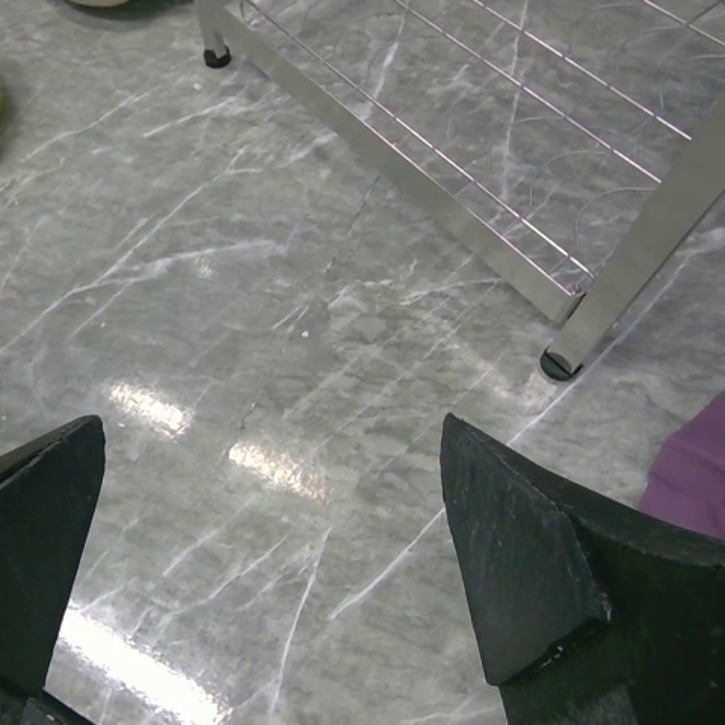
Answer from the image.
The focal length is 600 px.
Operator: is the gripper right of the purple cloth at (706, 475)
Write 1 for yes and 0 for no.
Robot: 0
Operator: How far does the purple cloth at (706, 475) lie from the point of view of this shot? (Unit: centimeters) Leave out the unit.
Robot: 32.0
